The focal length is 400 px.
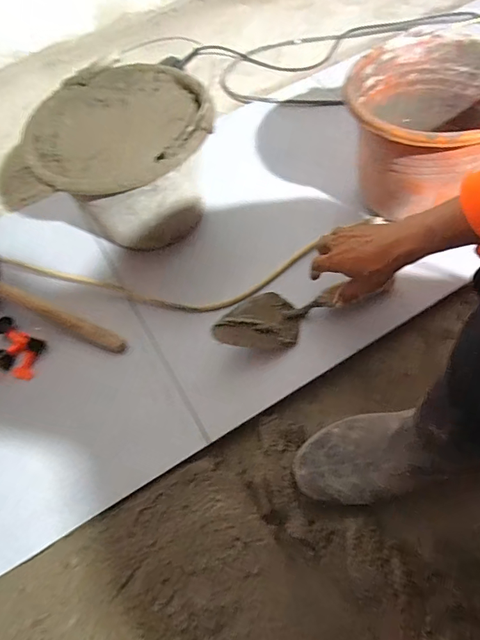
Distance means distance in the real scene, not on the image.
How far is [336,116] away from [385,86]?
180 mm

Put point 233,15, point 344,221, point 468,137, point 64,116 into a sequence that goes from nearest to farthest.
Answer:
point 468,137
point 64,116
point 344,221
point 233,15

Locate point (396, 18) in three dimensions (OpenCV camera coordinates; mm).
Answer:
(409, -789, 1048)

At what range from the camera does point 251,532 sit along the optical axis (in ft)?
1.641

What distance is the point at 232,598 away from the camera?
0.469 meters

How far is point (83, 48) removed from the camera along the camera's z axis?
1084 millimetres

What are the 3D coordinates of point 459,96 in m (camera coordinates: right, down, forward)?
(0.371, -0.379, 0.679)

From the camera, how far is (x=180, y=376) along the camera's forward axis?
1.947 ft

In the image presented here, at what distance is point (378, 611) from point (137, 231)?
612 millimetres

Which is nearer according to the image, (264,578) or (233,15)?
(264,578)

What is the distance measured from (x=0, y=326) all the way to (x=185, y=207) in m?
0.356

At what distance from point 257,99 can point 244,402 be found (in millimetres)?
707

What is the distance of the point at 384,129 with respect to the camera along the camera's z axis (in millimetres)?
525

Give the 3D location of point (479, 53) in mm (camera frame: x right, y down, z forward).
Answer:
(376, -419, 630)

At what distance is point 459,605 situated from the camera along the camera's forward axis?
0.445m

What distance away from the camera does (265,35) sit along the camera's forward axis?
122.0 cm

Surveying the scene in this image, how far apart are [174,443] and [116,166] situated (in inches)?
15.18

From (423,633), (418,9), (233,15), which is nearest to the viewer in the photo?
(423,633)

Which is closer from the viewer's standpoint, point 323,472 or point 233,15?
point 323,472

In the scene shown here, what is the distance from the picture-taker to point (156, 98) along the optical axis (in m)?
0.597

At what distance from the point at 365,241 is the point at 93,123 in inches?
16.68

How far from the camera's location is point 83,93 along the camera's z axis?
62.6cm

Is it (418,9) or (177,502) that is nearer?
(177,502)
